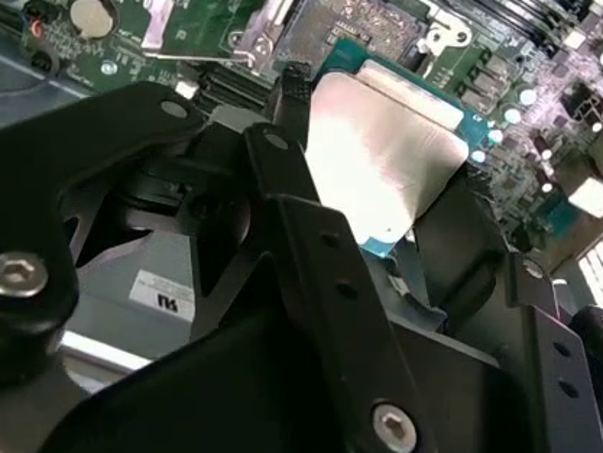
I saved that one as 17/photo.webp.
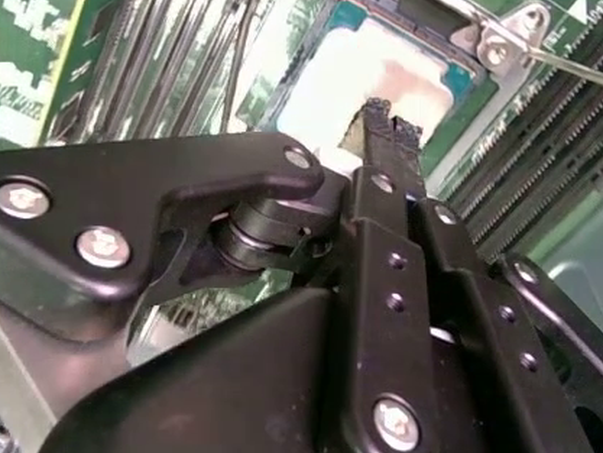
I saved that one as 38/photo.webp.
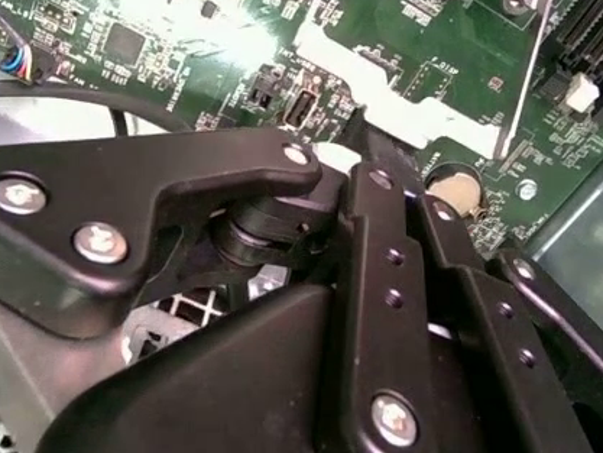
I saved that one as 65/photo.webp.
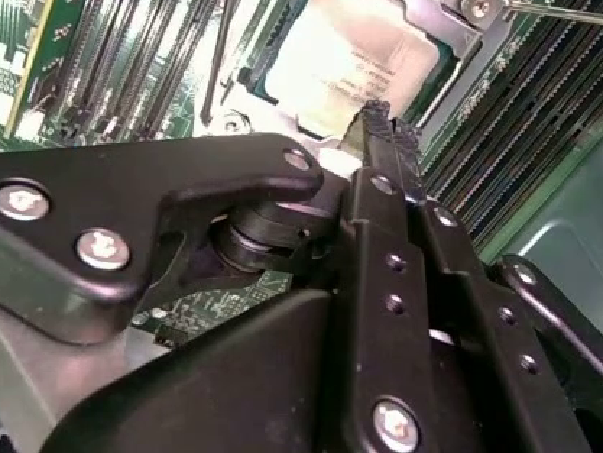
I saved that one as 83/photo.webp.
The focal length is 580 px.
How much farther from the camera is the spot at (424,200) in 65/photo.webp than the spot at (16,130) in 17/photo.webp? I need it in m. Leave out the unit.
0.044
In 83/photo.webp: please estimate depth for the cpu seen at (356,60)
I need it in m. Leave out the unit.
0.168
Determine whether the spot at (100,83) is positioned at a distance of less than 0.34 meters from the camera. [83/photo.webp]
yes
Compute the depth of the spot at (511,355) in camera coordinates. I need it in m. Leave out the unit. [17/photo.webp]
0.093
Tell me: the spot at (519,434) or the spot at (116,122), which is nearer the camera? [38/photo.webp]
spot at (519,434)
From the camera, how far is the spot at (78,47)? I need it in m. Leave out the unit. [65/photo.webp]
0.185
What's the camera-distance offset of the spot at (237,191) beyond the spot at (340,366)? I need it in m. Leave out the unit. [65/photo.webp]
0.031
